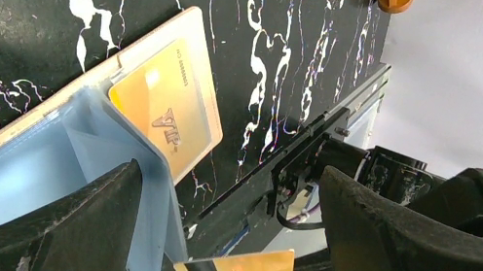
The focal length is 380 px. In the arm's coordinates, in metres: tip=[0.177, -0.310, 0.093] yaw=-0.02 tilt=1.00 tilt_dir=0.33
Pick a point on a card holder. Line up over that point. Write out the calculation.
Card holder: pixel (85, 138)
Going straight down, the gripper lands at: (98, 113)
Gap right in the picture: about -0.019 m
Gap up in the picture: about 0.002 m
Picture right, in the arm's axes = (cos(yaw), sin(yaw)) = (cos(-0.02), sin(-0.02)) = (1.000, -0.020)
Picture up, in the arm's axes = (-sin(yaw), cos(yaw)) = (0.020, 1.000)
Move = gap right * picture right + gap up * picture up = -0.019 * (1.000, -0.020) + 0.002 * (0.020, 1.000) = (-0.019, 0.002) m
Goal = tip + move = (0.177, -0.310) + (-0.019, 0.002) = (0.158, -0.308) m
Length of the move = sqrt((-0.019)^2 + 0.002^2) = 0.019 m
Lined up already (within 0.02 m)? 0.019 < 0.02, so yes
